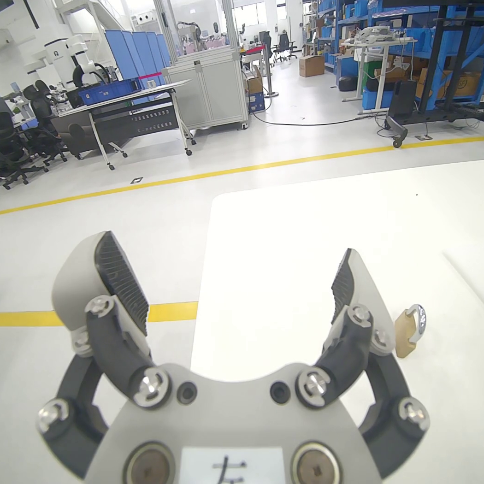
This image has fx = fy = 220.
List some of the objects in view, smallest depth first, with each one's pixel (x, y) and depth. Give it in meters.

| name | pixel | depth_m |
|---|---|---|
| brass padlock | [410, 326] | 0.224 |
| blue plastic bin | [102, 93] | 2.164 |
| blue plastic bin | [369, 99] | 2.494 |
| cardboard box | [254, 85] | 3.178 |
| blue plastic bin | [256, 103] | 3.324 |
| blue plastic bin | [349, 8] | 3.568 |
| cardboard box | [309, 66] | 4.905 |
| black office chair | [284, 51] | 5.706 |

